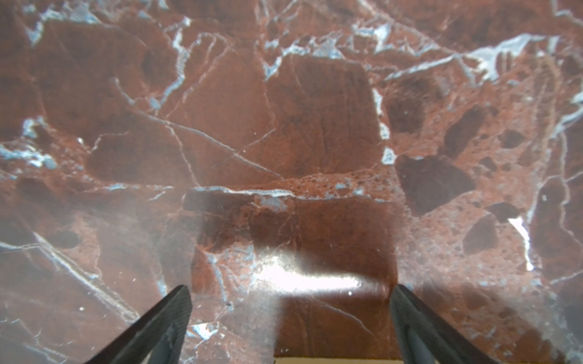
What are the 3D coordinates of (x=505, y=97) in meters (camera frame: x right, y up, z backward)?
(0.078, 0.028, -0.074)

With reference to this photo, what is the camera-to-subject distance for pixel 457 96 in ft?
0.246

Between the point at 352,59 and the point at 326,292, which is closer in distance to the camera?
the point at 352,59

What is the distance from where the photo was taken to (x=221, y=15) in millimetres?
72

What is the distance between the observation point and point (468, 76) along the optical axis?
7.3 centimetres

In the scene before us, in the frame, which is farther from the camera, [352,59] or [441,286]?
[441,286]

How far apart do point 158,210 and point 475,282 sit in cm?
14.7

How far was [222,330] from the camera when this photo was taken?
10.7 centimetres

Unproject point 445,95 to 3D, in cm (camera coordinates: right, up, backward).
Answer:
(5.7, 2.9, -7.5)

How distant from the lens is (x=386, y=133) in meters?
0.079

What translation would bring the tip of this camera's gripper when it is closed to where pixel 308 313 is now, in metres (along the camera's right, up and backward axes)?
(0.010, -0.011, -0.008)

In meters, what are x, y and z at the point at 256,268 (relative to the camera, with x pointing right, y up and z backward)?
(-0.016, -0.039, -0.097)

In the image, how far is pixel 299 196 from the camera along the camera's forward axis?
0.087m

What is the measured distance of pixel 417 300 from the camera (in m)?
0.080

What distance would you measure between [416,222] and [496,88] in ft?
0.177

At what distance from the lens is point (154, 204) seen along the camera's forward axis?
3.59 inches

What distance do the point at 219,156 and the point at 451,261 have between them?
4.34 inches

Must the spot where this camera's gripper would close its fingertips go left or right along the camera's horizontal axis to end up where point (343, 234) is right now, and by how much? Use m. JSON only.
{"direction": "right", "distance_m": 0.024}

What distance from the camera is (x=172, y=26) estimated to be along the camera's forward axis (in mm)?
74

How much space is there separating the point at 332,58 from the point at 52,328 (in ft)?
0.624

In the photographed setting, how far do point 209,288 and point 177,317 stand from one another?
0.017m

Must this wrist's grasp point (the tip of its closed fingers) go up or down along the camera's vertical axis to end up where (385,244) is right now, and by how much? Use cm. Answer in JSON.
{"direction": "up", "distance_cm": 2.5}

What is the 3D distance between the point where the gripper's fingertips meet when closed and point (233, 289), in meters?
0.028

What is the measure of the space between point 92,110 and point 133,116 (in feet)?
0.055
